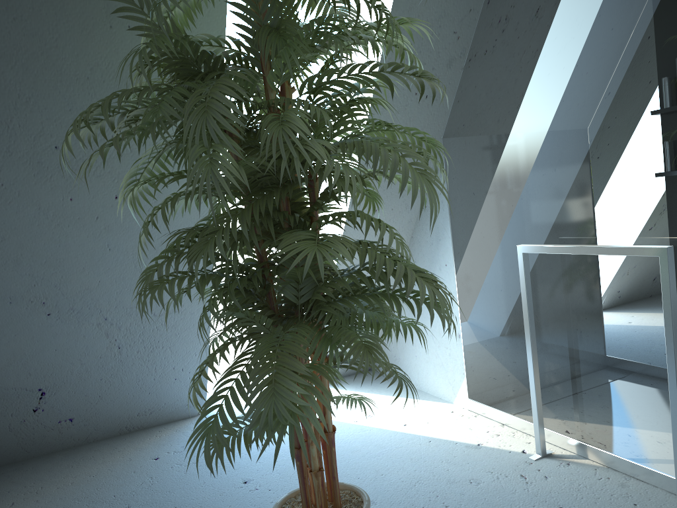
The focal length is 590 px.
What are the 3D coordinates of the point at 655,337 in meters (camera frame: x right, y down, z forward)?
(1.06, 0.28, 1.97)

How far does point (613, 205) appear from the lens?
204 cm

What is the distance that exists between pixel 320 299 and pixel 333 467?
55 centimetres

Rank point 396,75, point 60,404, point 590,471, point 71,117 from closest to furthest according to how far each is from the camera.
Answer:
point 396,75, point 71,117, point 590,471, point 60,404

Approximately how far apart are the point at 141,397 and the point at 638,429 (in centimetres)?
233

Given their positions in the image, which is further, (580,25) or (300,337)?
(580,25)

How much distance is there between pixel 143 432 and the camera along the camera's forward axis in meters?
3.19

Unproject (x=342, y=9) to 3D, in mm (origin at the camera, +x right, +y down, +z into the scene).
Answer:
(13, -711, 1706)

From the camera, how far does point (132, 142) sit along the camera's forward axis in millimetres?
2189

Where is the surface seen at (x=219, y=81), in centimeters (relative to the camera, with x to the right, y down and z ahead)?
(-26, -38, 128)

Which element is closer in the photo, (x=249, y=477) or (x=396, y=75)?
(x=396, y=75)

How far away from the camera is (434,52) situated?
2.52 metres

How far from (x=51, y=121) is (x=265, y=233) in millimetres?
961

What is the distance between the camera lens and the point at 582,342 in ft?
7.38

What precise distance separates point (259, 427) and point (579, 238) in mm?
1535

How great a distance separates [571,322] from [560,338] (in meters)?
0.10

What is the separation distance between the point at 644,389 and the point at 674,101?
3.17 feet

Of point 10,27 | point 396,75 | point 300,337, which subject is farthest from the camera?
point 10,27

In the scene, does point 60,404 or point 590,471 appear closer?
point 590,471

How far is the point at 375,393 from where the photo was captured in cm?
338

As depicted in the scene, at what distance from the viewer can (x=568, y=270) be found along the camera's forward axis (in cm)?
226

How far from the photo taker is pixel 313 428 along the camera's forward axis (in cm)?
159

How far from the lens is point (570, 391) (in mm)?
2336
